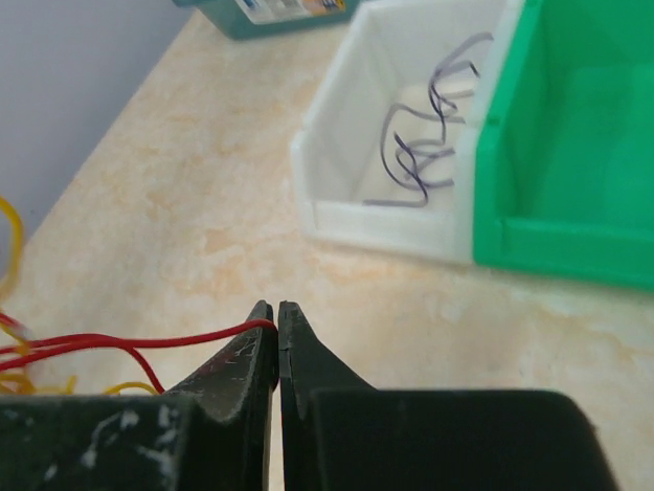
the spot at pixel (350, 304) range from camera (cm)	31.3
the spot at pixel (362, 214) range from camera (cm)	29.1
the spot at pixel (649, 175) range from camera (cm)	27.0
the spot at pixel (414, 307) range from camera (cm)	29.2
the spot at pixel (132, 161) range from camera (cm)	54.5
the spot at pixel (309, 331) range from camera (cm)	11.4
